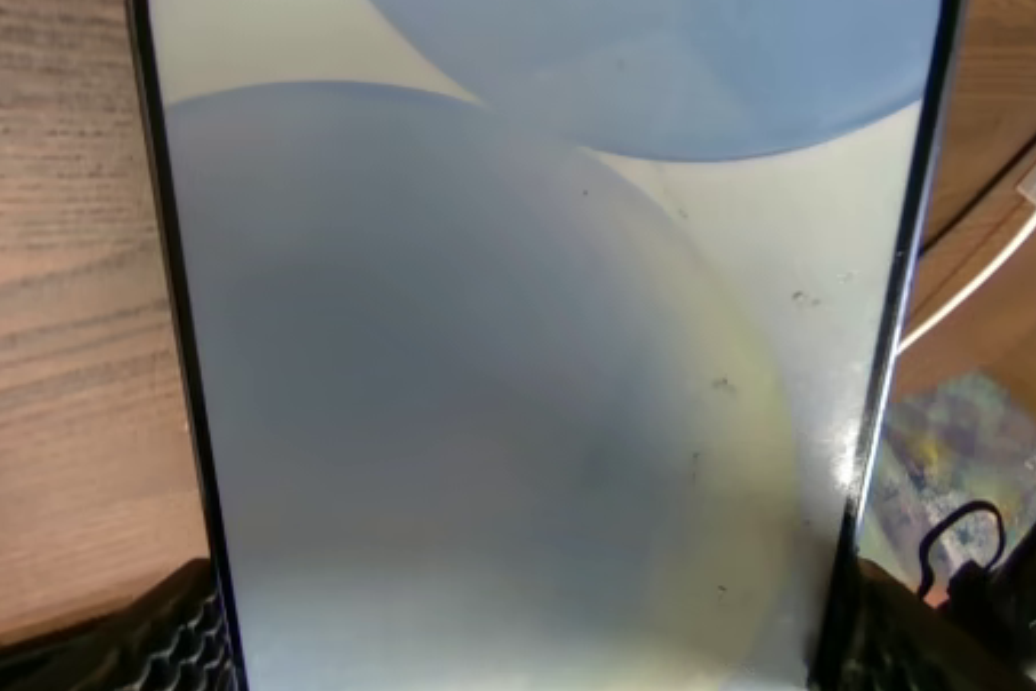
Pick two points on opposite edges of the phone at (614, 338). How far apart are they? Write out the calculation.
Actual size: about 7.5 cm
Endpoints: (179, 338), (893, 338)
Apparent size = 893 - 179 = 714 px
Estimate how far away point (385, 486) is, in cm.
8.4
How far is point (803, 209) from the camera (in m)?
0.072
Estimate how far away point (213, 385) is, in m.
0.080
